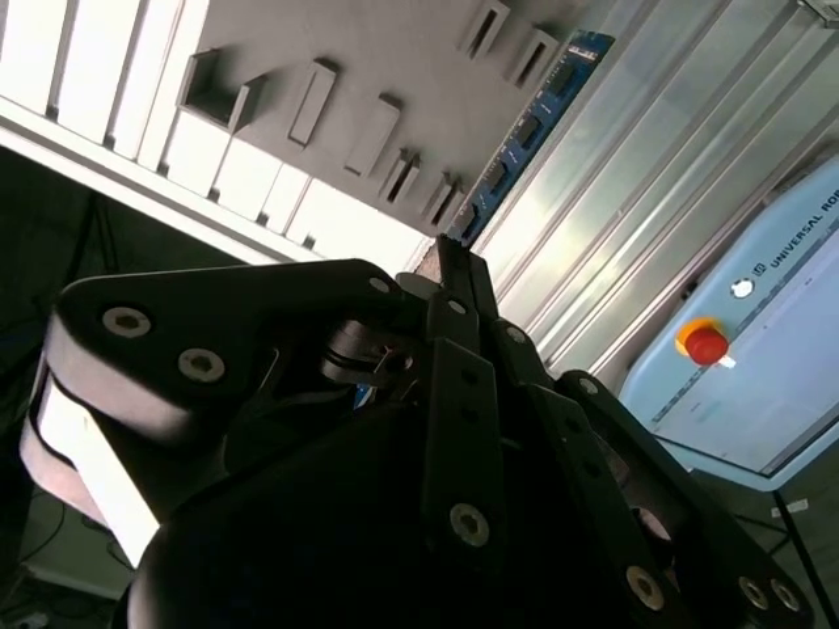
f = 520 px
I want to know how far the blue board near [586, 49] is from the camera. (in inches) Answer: roughly 6.4in
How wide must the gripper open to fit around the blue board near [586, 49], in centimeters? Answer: roughly 1.1cm
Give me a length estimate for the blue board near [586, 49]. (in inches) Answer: roughly 3.2in
